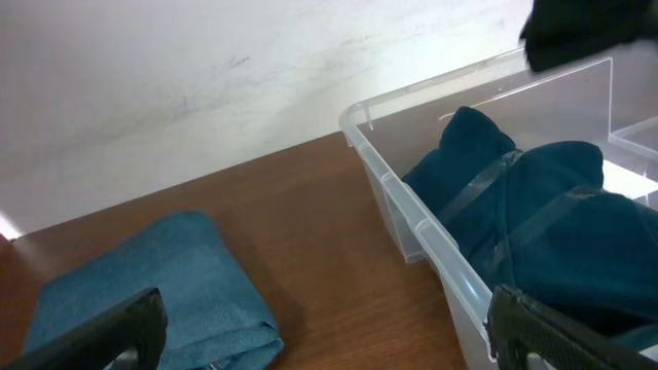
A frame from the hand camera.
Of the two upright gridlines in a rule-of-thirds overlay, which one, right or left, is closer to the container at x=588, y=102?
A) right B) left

A) right

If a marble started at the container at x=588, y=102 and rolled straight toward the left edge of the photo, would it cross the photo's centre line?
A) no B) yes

B) yes

